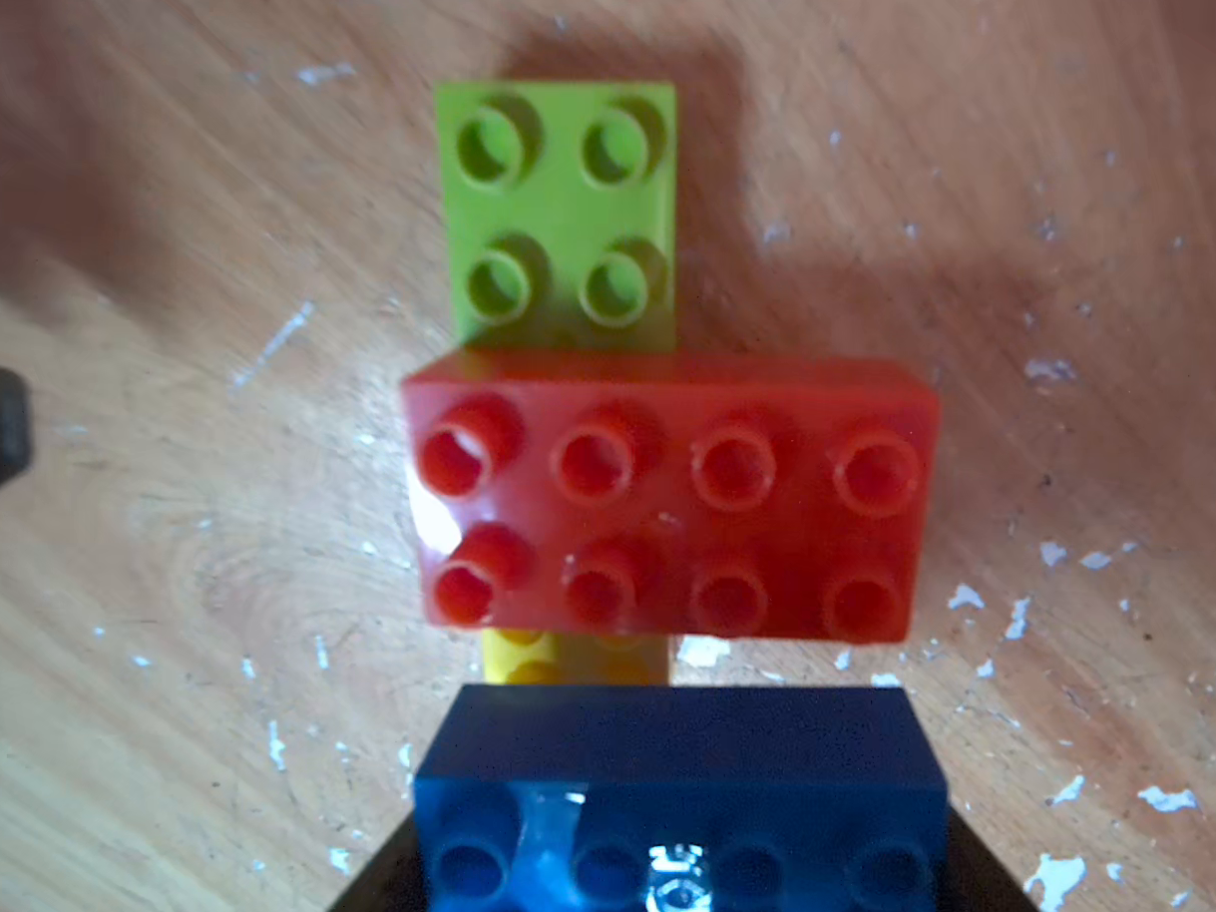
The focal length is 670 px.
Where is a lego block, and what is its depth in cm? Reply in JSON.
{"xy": [674, 842], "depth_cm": 8.1}
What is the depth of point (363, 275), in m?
0.114
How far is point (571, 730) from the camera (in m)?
0.087
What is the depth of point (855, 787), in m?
0.078
